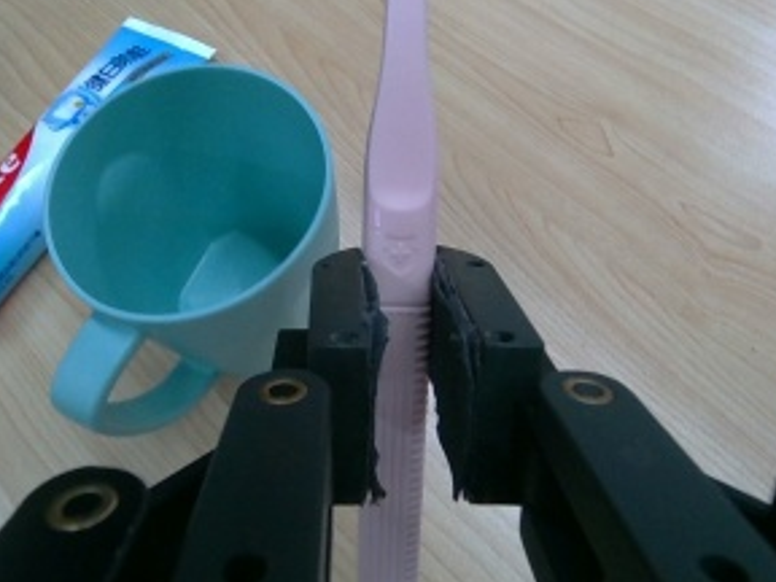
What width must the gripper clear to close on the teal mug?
approximately 8.3 cm
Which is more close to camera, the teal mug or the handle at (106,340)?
the handle
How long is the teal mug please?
approximately 12.0 cm
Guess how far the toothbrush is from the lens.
approximately 8.7 cm
